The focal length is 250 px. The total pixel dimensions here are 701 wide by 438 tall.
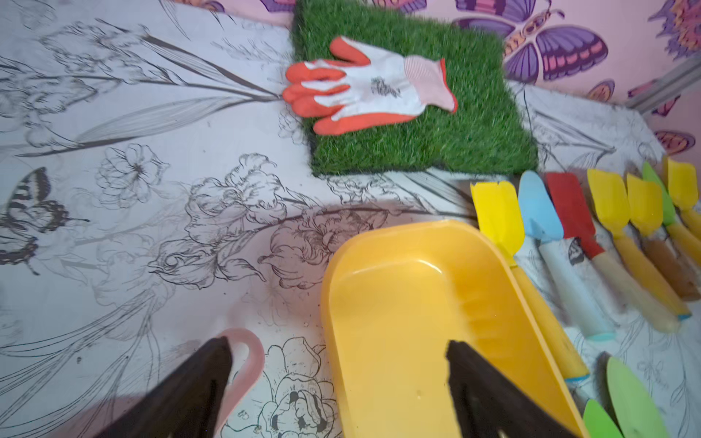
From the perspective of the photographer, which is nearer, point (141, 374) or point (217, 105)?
point (141, 374)

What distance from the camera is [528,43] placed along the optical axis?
434 millimetres

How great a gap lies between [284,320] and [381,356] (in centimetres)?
8.7

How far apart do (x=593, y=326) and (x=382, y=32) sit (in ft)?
1.298

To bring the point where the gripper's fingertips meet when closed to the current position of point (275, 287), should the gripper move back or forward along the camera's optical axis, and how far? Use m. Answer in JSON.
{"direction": "forward", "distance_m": 0.120}

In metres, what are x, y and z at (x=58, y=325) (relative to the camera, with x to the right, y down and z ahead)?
(-0.198, 0.072, 0.172)

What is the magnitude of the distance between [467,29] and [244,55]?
1.127ft

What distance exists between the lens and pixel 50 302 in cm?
17.6

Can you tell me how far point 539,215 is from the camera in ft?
1.033

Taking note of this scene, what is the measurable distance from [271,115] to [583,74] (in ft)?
2.066

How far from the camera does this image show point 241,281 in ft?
0.692

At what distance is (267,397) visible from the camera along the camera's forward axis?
0.184 meters

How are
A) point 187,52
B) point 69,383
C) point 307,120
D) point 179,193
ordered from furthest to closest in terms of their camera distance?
1. point 187,52
2. point 307,120
3. point 179,193
4. point 69,383

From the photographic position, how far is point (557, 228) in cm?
31.5

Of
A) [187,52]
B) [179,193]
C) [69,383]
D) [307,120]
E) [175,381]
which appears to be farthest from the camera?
[187,52]

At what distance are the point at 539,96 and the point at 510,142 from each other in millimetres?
213

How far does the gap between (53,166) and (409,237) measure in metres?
0.309

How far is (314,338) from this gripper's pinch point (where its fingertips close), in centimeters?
12.3

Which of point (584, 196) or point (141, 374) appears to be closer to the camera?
point (141, 374)

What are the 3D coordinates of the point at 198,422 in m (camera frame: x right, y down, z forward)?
(-0.047, 0.065, 0.082)

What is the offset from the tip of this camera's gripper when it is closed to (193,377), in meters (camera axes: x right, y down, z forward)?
(-0.047, -0.002, -0.017)

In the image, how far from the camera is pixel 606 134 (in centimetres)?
46.4

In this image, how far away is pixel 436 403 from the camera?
206 millimetres

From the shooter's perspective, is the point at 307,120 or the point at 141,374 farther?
the point at 307,120

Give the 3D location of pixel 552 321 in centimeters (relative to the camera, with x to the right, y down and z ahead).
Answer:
(20.5, 9.7, 23.8)

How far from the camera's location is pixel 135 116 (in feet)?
0.816

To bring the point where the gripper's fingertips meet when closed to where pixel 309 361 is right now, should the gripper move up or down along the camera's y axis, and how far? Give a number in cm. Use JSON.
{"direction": "down", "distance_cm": 6.1}
